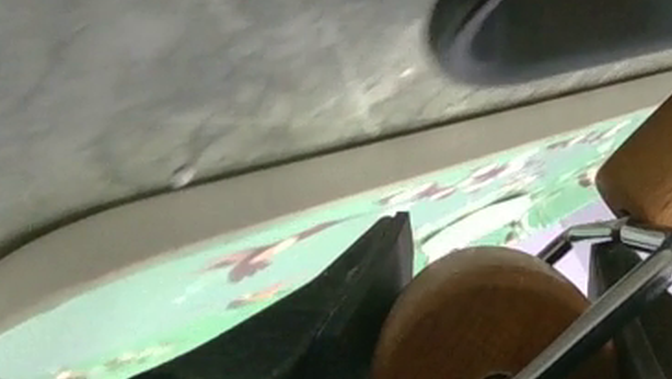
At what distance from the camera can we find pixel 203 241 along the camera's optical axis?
0.204 metres

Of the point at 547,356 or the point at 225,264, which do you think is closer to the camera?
the point at 547,356

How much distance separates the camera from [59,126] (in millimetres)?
157

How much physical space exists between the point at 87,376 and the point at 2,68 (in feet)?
1.090

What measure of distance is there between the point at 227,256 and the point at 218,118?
125 millimetres

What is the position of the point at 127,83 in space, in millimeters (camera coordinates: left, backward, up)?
(35, -150, 19)

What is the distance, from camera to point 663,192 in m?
0.113

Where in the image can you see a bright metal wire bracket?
[621, 306]

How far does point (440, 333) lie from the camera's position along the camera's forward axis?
102 mm

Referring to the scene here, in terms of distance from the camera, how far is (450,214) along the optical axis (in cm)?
44.1

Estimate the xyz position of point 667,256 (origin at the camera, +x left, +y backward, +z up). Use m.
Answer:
(-0.044, -0.102, -0.009)

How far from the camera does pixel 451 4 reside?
112 mm

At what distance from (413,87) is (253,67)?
64 mm

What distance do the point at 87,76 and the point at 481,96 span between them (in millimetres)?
140

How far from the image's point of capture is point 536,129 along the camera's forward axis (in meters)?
0.281

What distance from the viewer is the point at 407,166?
0.248 m

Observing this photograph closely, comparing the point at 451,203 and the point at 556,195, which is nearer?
the point at 451,203

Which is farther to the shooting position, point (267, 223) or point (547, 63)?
point (267, 223)
